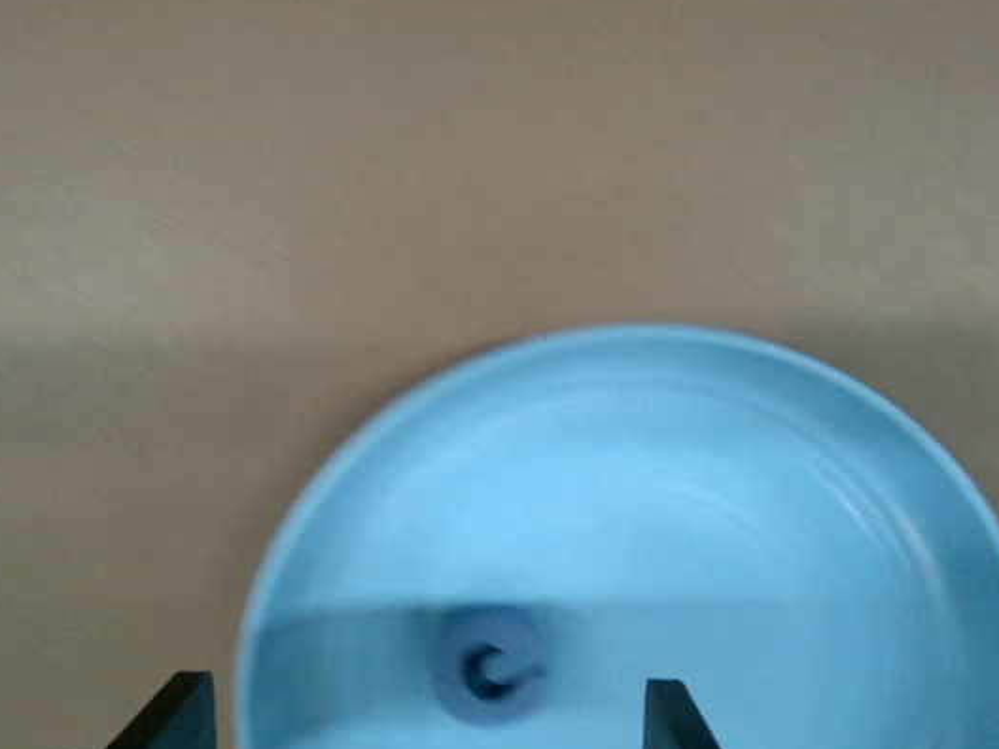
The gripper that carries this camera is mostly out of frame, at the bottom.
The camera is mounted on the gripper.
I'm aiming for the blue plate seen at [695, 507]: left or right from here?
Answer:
right
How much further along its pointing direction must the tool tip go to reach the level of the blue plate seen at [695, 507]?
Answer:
about 33 mm
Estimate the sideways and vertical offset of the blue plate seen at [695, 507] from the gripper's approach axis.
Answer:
68 mm to the right; 41 mm up
